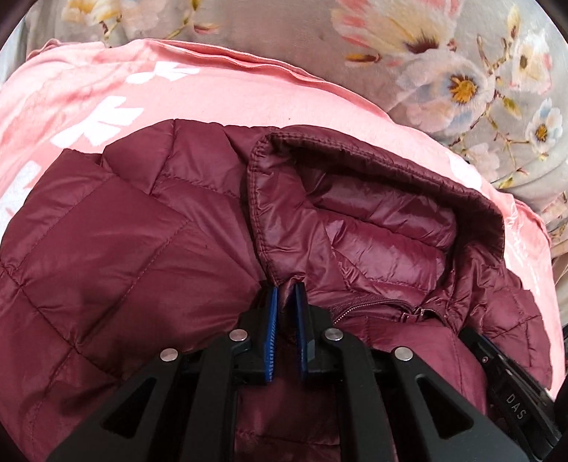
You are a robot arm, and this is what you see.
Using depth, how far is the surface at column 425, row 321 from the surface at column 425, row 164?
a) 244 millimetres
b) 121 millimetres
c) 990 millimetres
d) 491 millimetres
a
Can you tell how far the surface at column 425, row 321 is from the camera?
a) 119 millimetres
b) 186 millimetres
a
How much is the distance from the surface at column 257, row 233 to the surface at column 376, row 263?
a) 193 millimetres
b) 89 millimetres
b
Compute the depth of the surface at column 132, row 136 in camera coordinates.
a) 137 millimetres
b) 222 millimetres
a
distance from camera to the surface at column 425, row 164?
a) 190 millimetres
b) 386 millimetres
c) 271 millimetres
c
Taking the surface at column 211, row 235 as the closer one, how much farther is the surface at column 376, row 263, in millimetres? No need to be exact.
30 millimetres
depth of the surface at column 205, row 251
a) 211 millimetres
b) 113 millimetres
b
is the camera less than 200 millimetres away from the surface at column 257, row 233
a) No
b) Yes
b
